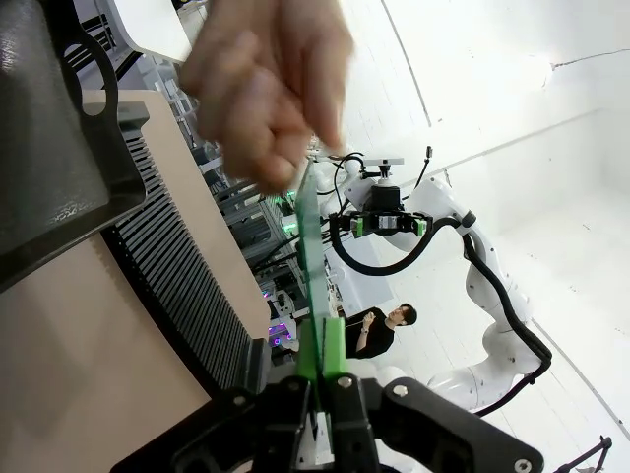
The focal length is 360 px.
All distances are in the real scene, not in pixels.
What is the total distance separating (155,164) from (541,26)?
197.59 inches

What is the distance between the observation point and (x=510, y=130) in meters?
3.94

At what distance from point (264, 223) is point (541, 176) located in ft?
13.25

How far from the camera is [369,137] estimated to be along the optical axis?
155.69 inches

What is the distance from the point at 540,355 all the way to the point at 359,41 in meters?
3.78

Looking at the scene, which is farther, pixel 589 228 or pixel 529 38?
pixel 589 228

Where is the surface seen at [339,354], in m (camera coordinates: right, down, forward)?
(0.009, 0.041, 0.124)

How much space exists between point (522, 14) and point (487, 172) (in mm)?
2196

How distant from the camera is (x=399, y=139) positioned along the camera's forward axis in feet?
13.04

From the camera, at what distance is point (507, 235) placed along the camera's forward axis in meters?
4.41

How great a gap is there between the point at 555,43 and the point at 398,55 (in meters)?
2.31

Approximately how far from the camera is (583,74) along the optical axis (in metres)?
3.57

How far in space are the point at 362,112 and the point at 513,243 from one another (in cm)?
259.7

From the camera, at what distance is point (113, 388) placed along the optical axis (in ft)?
0.91

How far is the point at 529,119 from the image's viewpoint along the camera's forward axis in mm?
3879

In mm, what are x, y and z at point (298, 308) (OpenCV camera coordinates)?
(-123, 505, 2645)

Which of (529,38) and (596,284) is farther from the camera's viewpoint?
(529,38)

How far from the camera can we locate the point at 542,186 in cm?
426.1

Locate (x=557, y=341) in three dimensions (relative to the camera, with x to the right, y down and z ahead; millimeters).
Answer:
(2390, 984, 2851)

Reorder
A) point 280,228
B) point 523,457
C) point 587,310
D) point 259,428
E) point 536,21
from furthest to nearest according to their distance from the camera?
point 536,21
point 587,310
point 280,228
point 259,428
point 523,457

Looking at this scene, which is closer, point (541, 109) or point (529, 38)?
point (529, 38)

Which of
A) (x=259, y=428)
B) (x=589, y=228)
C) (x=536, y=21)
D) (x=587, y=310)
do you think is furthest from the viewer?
(x=589, y=228)

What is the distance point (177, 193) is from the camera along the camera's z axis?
0.59 metres
